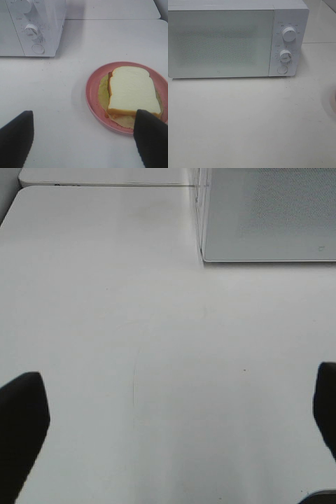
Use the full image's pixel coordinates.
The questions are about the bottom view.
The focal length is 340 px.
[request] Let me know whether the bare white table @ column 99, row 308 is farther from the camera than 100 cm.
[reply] no
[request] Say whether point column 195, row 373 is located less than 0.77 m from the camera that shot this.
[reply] yes
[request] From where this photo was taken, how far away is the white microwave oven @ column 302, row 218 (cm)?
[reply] 47.0 cm
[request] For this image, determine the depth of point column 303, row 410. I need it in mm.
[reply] 389 mm
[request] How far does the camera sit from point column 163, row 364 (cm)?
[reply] 43.0 cm
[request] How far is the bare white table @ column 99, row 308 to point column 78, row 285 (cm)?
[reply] 6.0 cm
